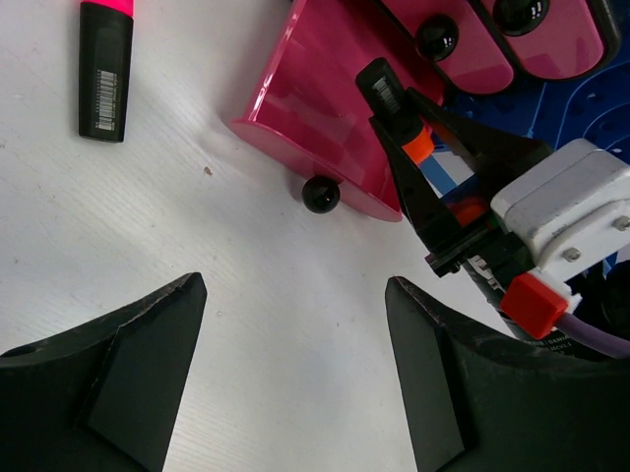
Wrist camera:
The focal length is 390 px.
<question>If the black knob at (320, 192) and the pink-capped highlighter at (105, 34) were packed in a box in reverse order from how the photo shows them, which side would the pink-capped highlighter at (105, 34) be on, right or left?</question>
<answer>Right</answer>
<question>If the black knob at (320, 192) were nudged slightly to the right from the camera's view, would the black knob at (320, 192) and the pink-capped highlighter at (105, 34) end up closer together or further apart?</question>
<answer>Further apart</answer>
